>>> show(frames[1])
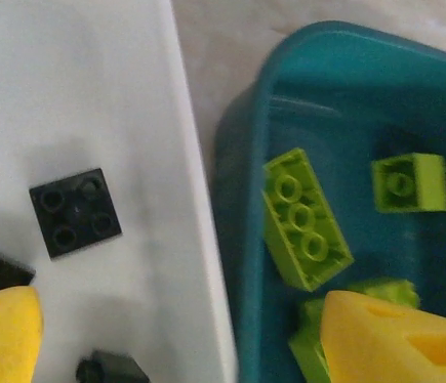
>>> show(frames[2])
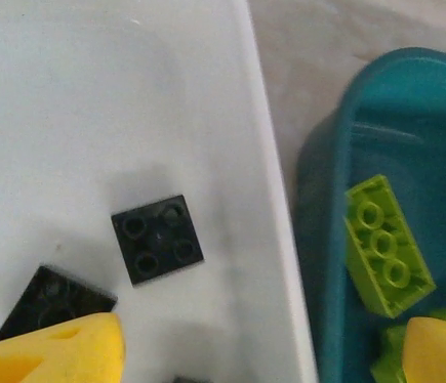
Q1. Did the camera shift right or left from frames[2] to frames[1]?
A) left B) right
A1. B)

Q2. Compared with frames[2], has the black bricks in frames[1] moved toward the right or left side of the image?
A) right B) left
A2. B)

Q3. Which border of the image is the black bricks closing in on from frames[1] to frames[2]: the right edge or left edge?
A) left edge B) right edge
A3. B)

